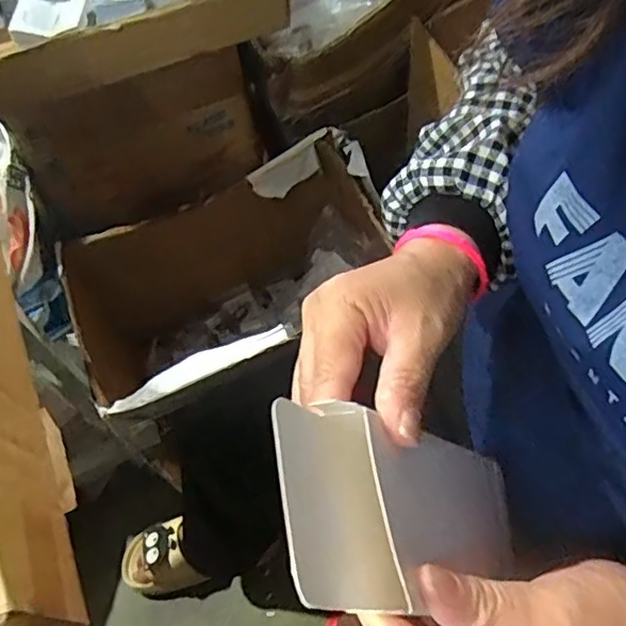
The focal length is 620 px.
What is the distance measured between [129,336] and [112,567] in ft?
1.260

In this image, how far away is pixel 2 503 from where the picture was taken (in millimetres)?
220

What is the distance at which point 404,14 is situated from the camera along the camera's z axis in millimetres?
805

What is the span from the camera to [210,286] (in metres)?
1.020

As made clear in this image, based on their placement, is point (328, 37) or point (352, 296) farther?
point (328, 37)

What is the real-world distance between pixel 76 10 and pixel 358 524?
0.620 m

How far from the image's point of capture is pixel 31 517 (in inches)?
9.23

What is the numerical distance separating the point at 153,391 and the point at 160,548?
0.336 meters

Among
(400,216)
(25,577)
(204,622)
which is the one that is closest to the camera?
(25,577)

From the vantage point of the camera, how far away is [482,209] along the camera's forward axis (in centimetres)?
32.0

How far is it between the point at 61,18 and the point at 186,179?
0.951 feet

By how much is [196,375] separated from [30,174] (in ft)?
1.165

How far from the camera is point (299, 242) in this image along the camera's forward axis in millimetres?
1038

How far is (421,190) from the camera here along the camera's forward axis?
1.092ft

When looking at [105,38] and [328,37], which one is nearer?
[105,38]

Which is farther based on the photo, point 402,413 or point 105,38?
point 105,38

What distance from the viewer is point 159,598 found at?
93.9 centimetres

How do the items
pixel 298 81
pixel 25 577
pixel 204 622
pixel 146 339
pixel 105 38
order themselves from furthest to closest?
pixel 146 339 > pixel 204 622 > pixel 298 81 > pixel 105 38 > pixel 25 577

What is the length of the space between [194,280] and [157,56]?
412 mm

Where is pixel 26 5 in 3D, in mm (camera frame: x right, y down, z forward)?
(-291, -312, 628)

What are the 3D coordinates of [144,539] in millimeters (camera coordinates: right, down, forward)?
(-255, 342, 935)

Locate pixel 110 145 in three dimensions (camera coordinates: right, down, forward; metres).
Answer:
(-0.248, -0.205, 0.756)

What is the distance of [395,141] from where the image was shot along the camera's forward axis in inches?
41.80
